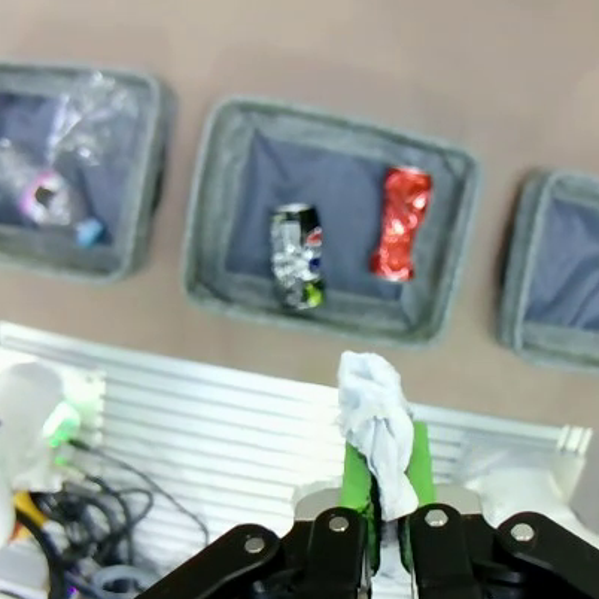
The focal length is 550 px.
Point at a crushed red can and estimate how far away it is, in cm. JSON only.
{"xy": [409, 185], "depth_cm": 56.7}
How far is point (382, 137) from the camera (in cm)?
58.2
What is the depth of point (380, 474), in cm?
12.1
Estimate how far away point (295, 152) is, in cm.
58.2
